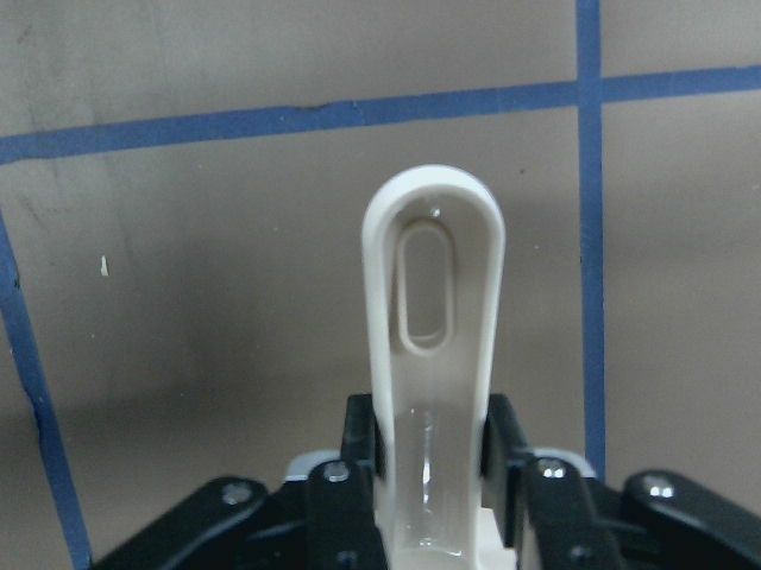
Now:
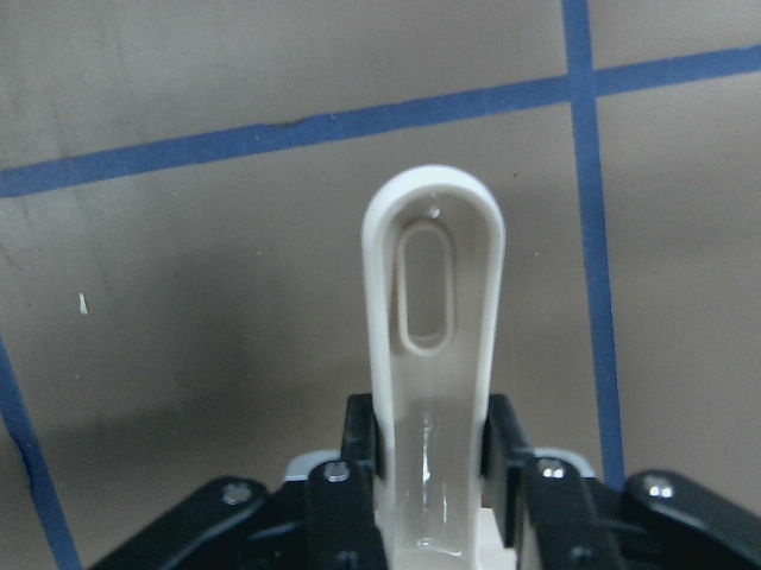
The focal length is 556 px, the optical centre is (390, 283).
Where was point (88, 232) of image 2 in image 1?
[114, 197]
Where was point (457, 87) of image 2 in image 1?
[473, 84]
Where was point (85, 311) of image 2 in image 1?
[105, 273]
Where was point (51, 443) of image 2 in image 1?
[63, 399]
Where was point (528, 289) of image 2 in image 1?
[527, 280]
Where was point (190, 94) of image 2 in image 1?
[222, 73]
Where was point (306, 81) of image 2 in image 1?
[332, 68]
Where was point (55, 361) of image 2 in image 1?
[72, 320]
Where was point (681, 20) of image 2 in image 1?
[686, 38]
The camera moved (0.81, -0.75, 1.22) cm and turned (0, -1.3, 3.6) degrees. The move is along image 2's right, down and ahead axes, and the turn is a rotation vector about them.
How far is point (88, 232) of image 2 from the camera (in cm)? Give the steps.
Same point in image 1: (114, 197)
Lens distortion: small
With the camera's turn undone = (114, 197) rotated by (0, 1.3, -3.6) degrees = (125, 215)
Parallax in x = 125 - 88 = 37 px
Pixels from centre = 125 - 390 = -265 px
Depth = (focal length × move right - pixels from centre × move ahead) / parallax = (556 × 0.81 - (-265) × 1.22) / 37 = (450.36 - (-323.3)) / 37 = 773.66 / 37 = 20.9 cm
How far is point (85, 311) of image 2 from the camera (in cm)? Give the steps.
Same point in image 1: (105, 273)
Lens distortion: small
With the camera's turn undone = (105, 273) rotated by (0, 1.3, -3.6) degrees = (121, 290)
Parallax in x = 121 - 85 = 36 px
Pixels from centre = 121 - 390 = -269 px
Depth = (focal length × move right - pixels from centre × move ahead) / parallax = (556 × 0.81 - (-269) × 1.22) / 36 = (450.36 - (-328.18)) / 36 = 778.54 / 36 = 21.6 cm
